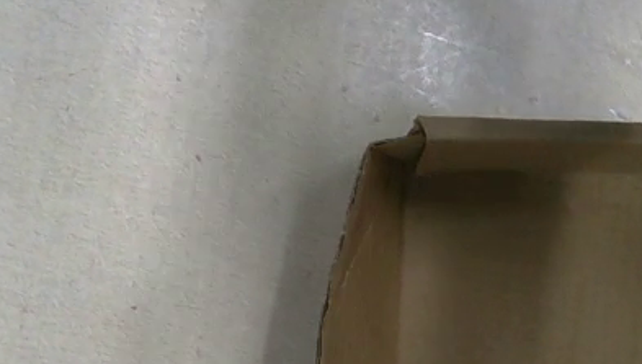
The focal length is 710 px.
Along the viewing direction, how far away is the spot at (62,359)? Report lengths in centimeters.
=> 16.8 centimeters or so.
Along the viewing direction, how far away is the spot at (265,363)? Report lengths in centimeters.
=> 18.1 centimeters or so.
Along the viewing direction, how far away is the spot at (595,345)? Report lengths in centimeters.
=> 19.9 centimeters or so.
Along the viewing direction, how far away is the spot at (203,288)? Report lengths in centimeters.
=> 17.8 centimeters or so.
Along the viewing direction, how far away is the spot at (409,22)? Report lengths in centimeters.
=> 19.5 centimeters or so.
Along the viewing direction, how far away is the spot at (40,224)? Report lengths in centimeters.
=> 16.8 centimeters or so.
